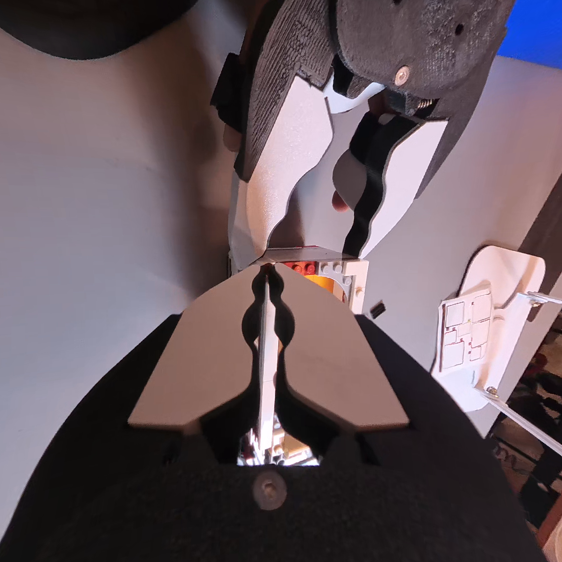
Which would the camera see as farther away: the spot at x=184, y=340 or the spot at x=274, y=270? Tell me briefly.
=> the spot at x=274, y=270
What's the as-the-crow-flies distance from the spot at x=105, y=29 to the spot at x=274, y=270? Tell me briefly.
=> Straight line: 137 millimetres.
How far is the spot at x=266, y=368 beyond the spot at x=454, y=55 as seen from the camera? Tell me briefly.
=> Around 45 millimetres deeper.
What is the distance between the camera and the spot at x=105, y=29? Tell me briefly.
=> 132 millimetres.
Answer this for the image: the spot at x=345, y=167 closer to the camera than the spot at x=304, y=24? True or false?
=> False
